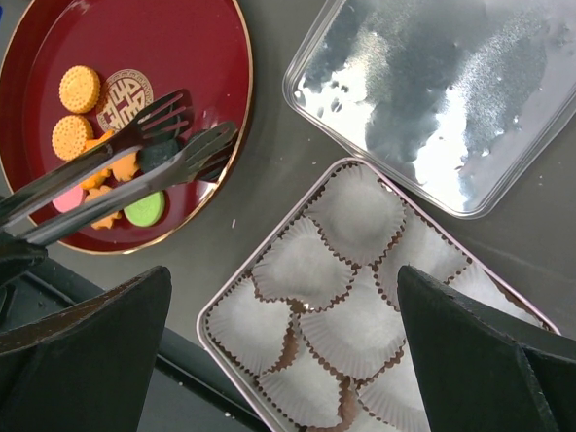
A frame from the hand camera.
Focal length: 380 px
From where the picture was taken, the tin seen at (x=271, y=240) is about 28 centimeters away.
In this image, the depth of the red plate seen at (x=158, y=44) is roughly 38 centimeters.
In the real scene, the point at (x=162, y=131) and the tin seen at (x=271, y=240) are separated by 14 centimeters, point to point.
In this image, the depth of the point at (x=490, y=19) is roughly 27 centimeters.
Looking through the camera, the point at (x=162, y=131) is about 33 centimeters away.
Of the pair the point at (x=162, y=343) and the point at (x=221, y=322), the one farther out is the point at (x=162, y=343).
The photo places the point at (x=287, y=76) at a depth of 31 centimeters.
